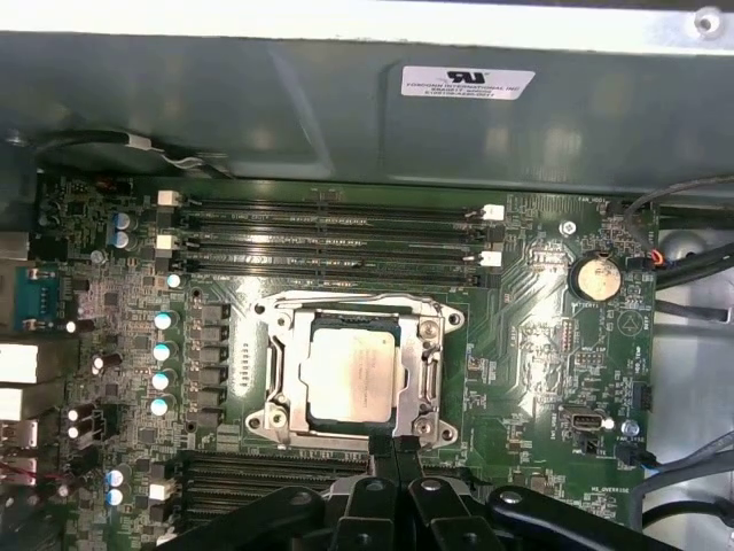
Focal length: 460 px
Question: Tell me the coordinates of the coin battery in the camera's frame of reference, where the axes are x right, y down, z forward, in cm.
Answer: (10.8, -0.2, 21.2)

